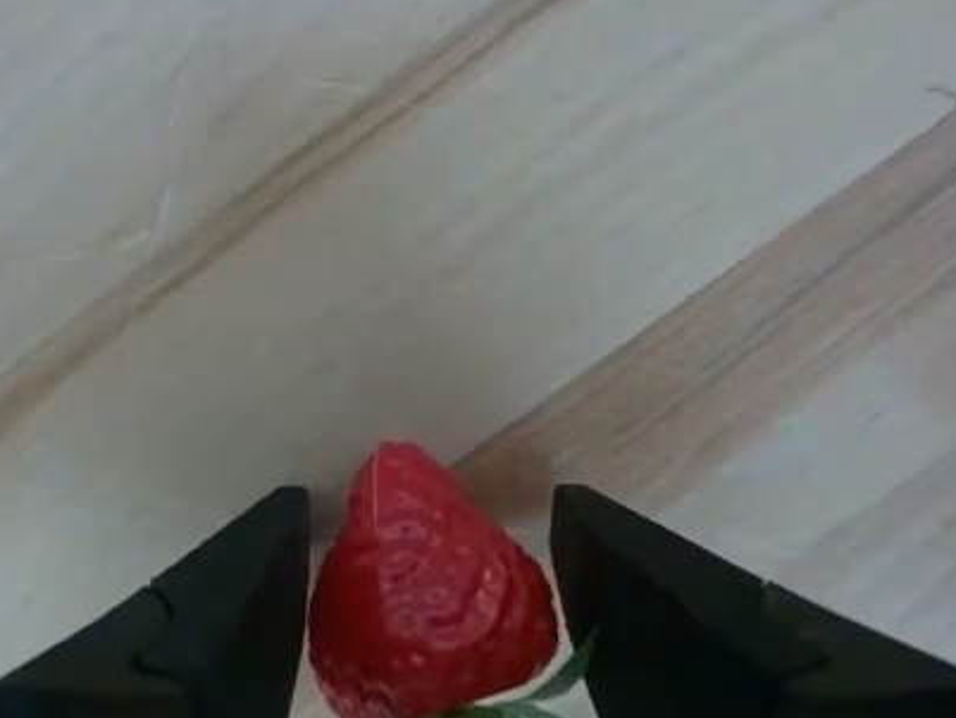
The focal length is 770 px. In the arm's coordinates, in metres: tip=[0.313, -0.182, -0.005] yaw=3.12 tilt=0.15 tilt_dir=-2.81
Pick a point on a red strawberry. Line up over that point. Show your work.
Red strawberry: pixel (432, 623)
Where the gripper would land: (437, 525)
Error right in the image ≈ -0.005 m
Error up in the image ≈ -0.001 m
Image right, in the arm's axes = (cos(yaw), sin(yaw)) = (cos(3.12), sin(3.12)) = (-1.000, 0.022)
Image up, in the arm's axes = (-sin(yaw), cos(yaw)) = (-0.022, -1.000)
Move = error right × image right + error up × image up = -0.005 × (-1.000, 0.022) + (-0.001) × (-0.022, -1.000) = (0.005, 0.001) m
Goal = tip + move = (0.313, -0.182) + (0.005, 0.001) = (0.318, -0.181) m
Distance to move = √(0.005² + 0.001²) = 0.005 m
Lined up before the move (within 0.02 m)? 0.005 < 0.02, so yes
